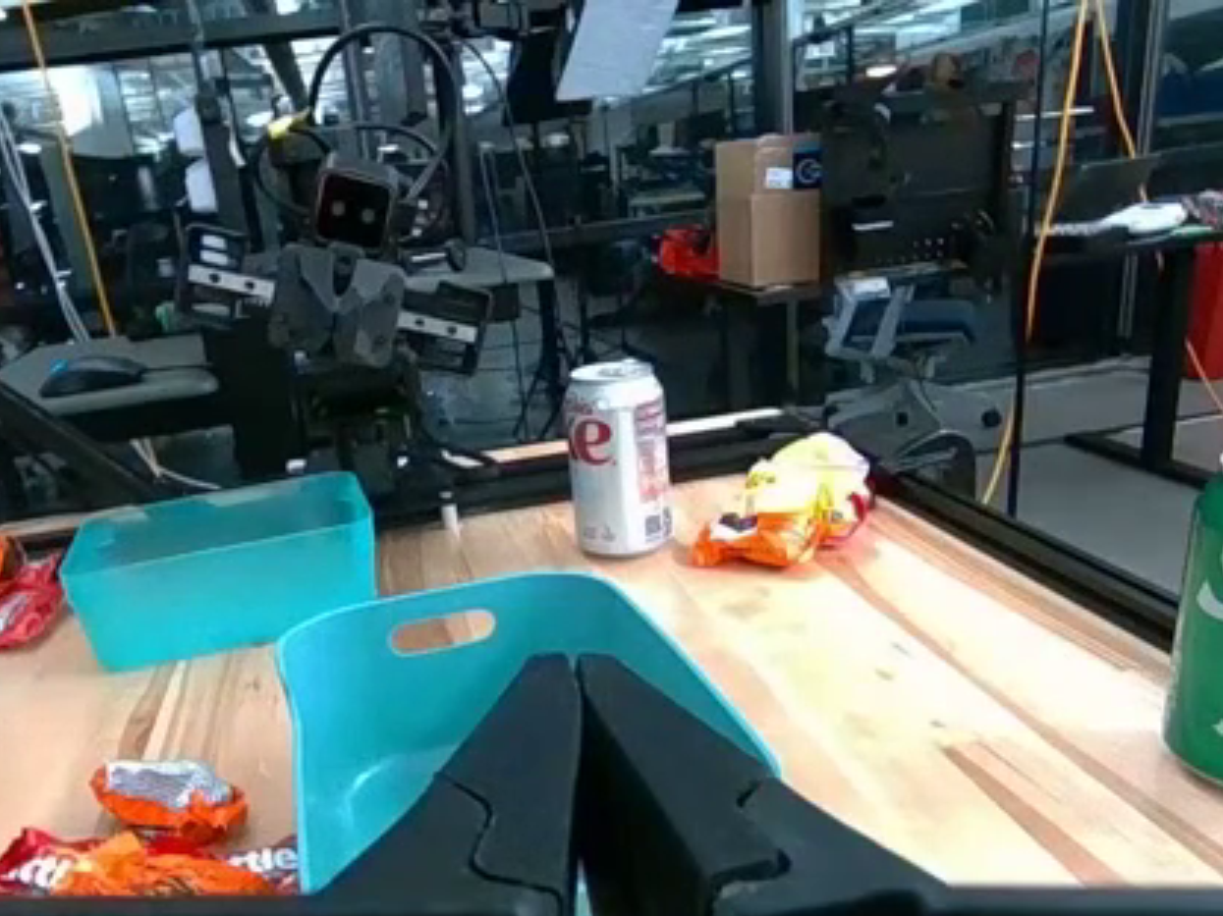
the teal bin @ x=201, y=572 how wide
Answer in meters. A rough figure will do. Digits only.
0.18
